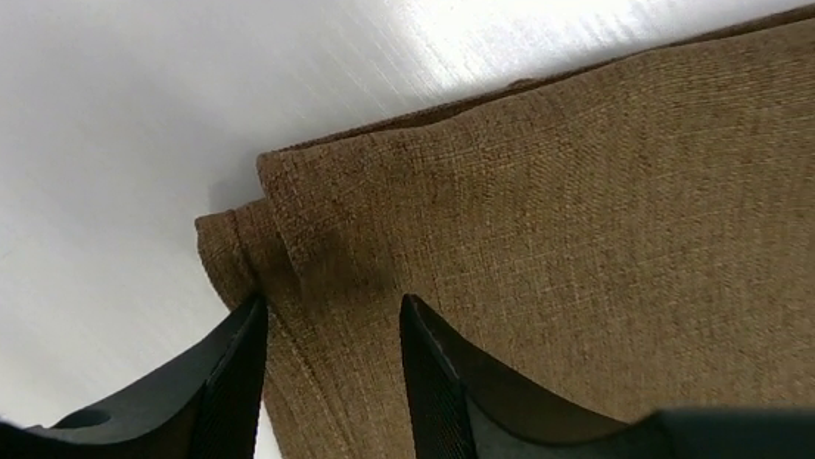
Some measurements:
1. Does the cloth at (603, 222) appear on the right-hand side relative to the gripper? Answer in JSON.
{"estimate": true}
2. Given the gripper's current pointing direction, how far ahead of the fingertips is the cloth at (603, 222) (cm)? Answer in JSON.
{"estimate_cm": 2.1}
